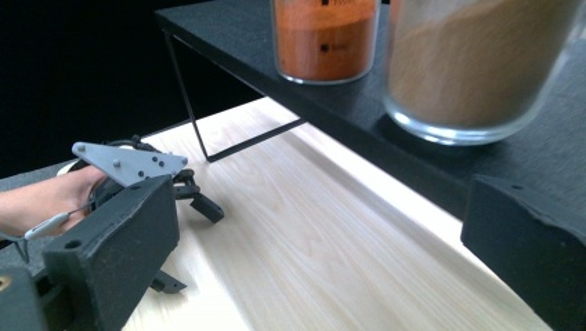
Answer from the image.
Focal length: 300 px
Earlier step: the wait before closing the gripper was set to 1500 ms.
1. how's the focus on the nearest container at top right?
a bit soft
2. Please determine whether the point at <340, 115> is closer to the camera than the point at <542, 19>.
No.
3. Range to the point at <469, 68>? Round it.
9 cm.
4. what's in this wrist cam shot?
Two clear containers of powder sit on a dark raised shelf over a light wood-grain surface, with dark gripper jaws at the edges and a hand wearing a device at left.
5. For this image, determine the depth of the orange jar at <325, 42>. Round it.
15 cm.
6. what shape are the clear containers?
cylindrical
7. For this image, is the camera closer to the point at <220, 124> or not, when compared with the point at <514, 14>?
No.
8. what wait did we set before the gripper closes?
The wait was set to 1500 ms.
